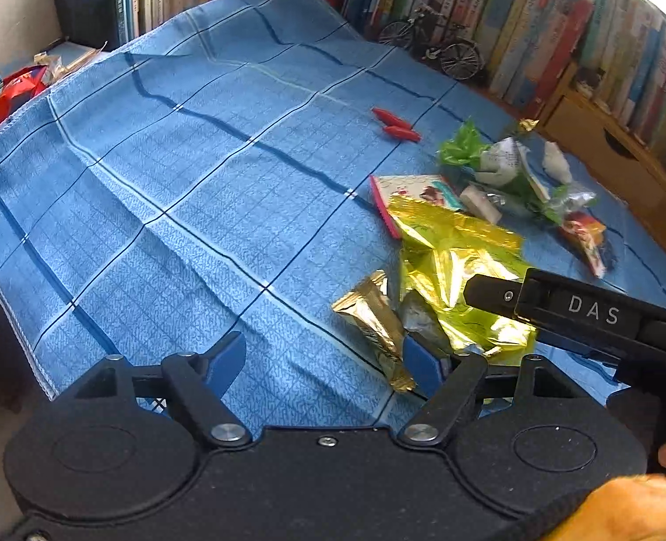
camera-to-spot at (563, 271) distance = 10.5in
closer to viewer the spot at (138, 51) vs the spot at (73, 365) = the spot at (73, 365)
depth reading for the spot at (539, 14) = 11.4in
the spot at (314, 275) observed depth = 9.1in
the spot at (427, 188) camera distance = 10.8in
depth reading for the spot at (267, 268) = 9.0in
